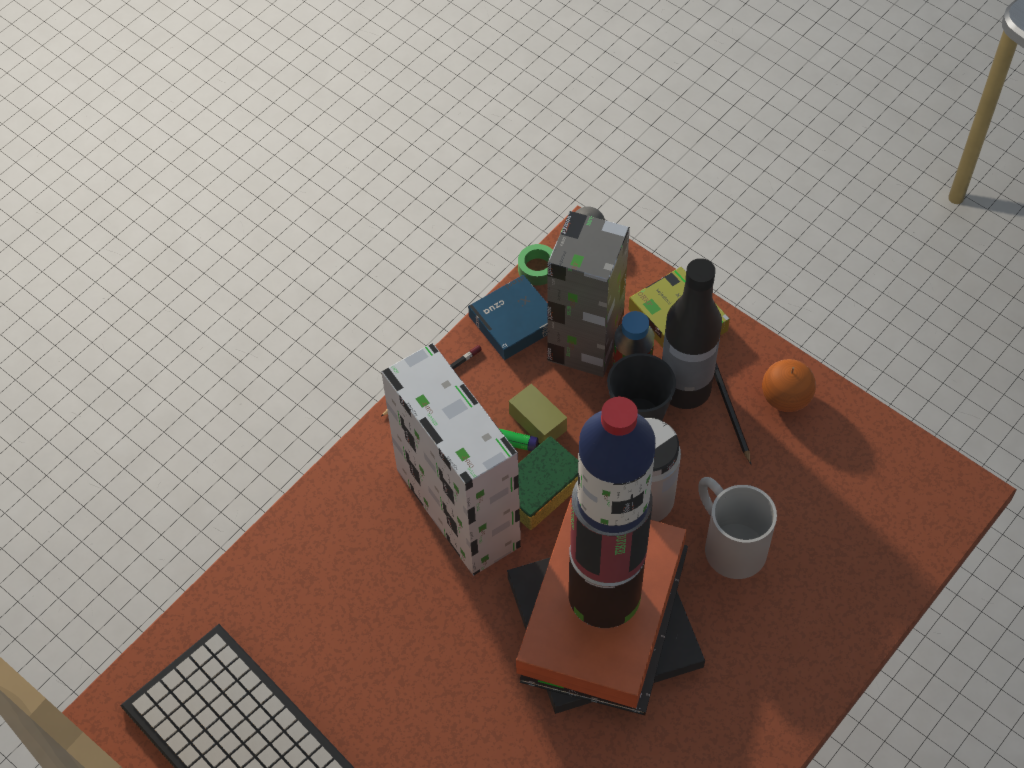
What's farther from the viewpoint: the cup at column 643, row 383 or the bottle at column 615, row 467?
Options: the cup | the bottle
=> the cup
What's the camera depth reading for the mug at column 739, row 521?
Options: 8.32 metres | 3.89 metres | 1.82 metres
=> 1.82 metres
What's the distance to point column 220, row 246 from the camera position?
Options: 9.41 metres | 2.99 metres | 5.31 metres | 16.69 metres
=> 2.99 metres
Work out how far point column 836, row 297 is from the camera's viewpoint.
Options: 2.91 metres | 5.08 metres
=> 2.91 metres
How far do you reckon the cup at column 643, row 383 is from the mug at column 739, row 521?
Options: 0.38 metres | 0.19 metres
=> 0.19 metres
